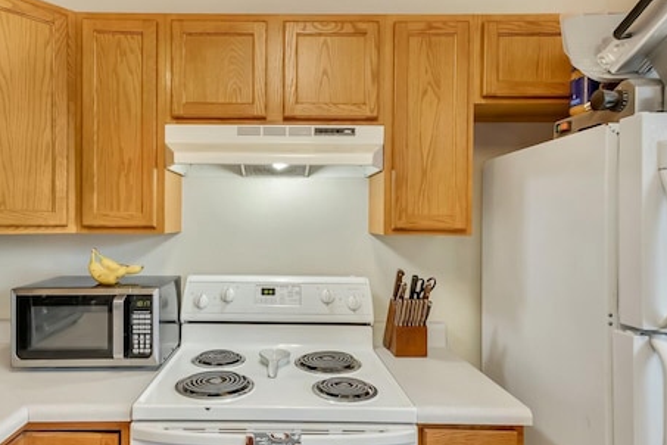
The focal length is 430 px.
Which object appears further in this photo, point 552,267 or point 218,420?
point 552,267

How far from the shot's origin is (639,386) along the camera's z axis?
3.75ft

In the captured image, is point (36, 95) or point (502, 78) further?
point (502, 78)

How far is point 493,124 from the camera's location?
2.09 metres

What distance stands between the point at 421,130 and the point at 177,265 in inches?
47.9

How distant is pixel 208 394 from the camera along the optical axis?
1295 mm

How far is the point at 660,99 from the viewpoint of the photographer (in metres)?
1.26

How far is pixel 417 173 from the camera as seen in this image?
1724mm

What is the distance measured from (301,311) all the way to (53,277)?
1149 millimetres

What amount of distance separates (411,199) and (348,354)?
0.68 metres

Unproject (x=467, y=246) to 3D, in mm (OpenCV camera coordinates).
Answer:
(607, 114, 2094)

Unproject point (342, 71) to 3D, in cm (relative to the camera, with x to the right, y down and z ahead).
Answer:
(3, -58, 168)

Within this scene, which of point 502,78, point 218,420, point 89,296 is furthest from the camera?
point 502,78

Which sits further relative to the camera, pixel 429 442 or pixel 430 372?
pixel 430 372

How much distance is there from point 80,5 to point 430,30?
1.54m

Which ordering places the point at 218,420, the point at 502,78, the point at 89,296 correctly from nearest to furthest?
1. the point at 218,420
2. the point at 89,296
3. the point at 502,78

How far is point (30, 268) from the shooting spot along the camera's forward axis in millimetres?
1852

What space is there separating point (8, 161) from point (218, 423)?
115 centimetres

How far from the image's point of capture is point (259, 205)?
1970 mm

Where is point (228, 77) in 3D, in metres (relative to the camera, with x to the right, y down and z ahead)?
(-0.41, -0.56, 1.63)

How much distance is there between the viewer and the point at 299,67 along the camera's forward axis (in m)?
1.67

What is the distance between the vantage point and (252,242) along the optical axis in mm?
1970

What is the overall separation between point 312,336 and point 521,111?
1.27 m
